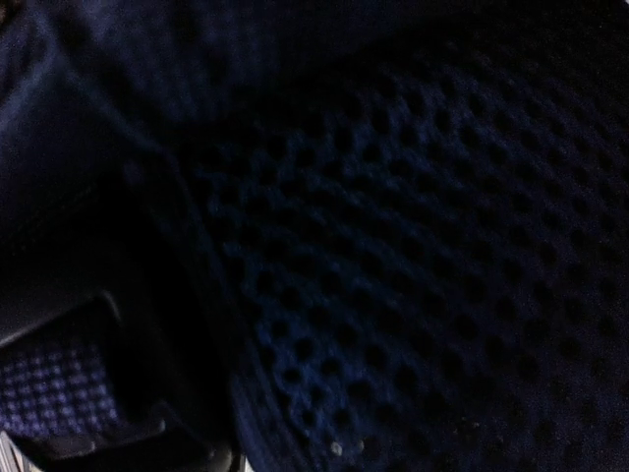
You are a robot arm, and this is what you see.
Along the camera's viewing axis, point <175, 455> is 57 millimetres out.
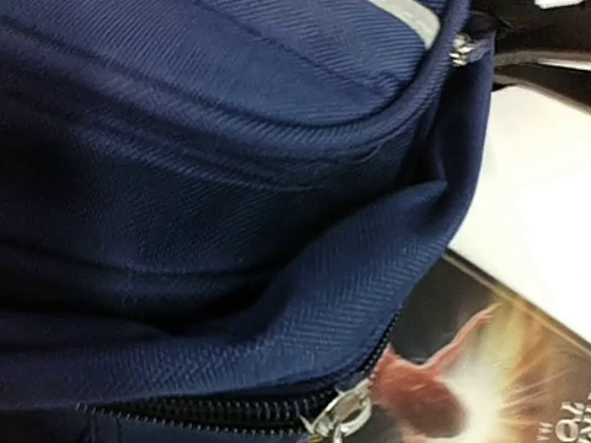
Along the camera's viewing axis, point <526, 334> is 228 millimetres out.
